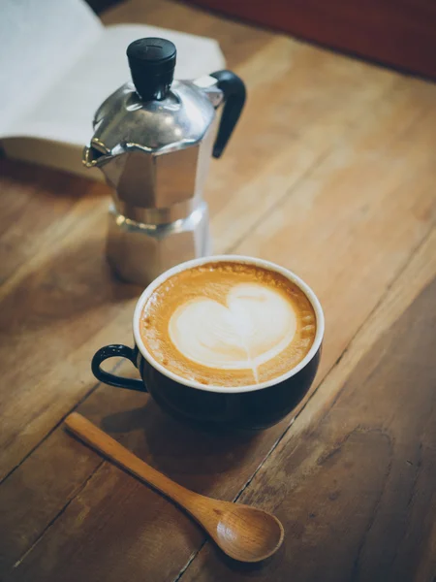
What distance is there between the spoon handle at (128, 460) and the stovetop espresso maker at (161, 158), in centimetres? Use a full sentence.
The distance of the spoon handle at (128, 460) from the stovetop espresso maker at (161, 158) is about 18 centimetres.

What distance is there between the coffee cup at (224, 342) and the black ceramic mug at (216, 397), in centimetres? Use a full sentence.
The distance of the coffee cup at (224, 342) from the black ceramic mug at (216, 397) is about 4 centimetres.

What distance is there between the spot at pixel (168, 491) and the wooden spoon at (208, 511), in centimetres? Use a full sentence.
The distance of the spot at pixel (168, 491) from the wooden spoon at (208, 511) is about 3 centimetres.

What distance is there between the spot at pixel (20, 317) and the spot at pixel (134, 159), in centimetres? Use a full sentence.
The distance of the spot at pixel (20, 317) from the spot at pixel (134, 159) is about 14 centimetres.

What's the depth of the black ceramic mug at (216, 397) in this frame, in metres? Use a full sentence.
In camera coordinates, the black ceramic mug at (216, 397) has a depth of 0.50 metres.

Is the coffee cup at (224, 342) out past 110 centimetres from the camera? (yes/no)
No

